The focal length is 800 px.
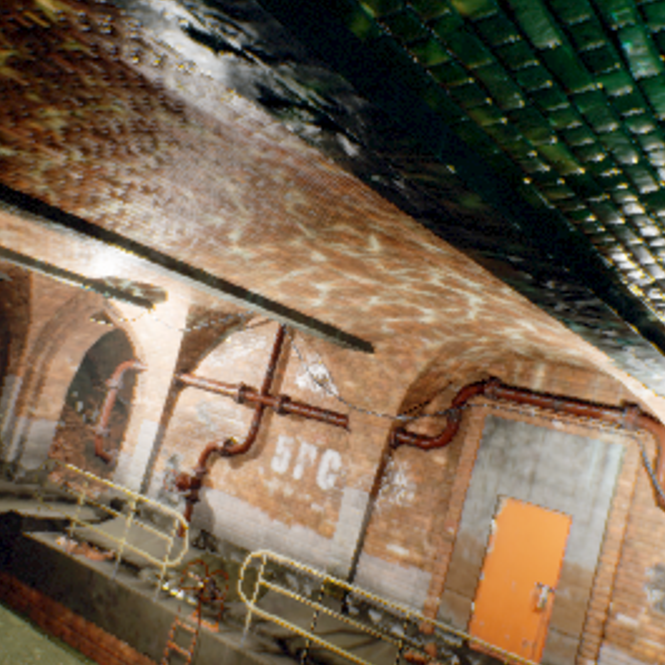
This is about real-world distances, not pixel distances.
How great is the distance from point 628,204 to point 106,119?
3.48m

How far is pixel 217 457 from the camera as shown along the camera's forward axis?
14.7 meters

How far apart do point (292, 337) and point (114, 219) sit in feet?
22.8

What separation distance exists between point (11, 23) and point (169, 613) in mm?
9131

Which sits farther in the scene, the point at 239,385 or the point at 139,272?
the point at 239,385

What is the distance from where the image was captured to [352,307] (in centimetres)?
999

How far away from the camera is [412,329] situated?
10.8 metres

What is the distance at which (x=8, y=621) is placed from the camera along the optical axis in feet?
44.1

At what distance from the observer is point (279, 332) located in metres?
14.3

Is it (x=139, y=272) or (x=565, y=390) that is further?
(x=139, y=272)

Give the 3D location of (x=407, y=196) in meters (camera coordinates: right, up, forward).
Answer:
(0.35, 0.63, 3.73)

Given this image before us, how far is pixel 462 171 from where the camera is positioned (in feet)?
10.8

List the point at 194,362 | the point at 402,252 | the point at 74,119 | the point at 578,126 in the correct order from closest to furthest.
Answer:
the point at 578,126 → the point at 74,119 → the point at 402,252 → the point at 194,362

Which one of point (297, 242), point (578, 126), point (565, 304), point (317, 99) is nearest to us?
point (317, 99)

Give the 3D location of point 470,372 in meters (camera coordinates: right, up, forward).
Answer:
(2.08, -0.59, 12.18)

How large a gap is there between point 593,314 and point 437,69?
2.87 meters

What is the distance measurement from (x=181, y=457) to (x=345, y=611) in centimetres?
462

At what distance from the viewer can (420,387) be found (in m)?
12.0

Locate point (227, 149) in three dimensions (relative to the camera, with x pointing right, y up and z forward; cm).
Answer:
(-71, 123, 535)

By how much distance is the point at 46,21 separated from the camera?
156 inches

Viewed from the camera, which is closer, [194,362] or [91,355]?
[194,362]

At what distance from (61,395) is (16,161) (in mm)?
13042

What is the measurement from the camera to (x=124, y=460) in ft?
52.2
